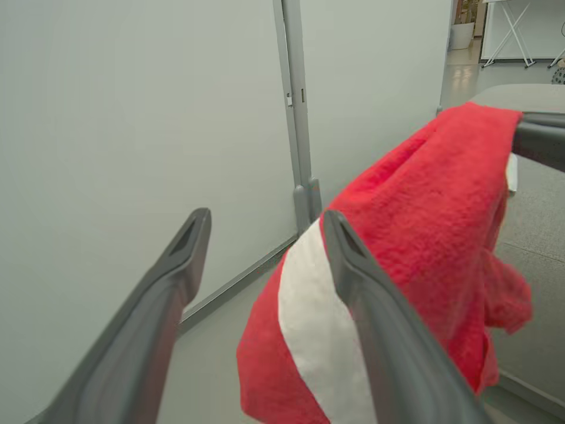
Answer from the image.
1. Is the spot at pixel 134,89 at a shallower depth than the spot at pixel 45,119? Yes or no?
No
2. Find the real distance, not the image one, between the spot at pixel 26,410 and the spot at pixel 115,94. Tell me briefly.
Straight line: 550 mm.
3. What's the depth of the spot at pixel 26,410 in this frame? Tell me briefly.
Roughly 439 mm from the viewpoint.
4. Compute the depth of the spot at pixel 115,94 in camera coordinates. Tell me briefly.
About 404 mm from the camera.
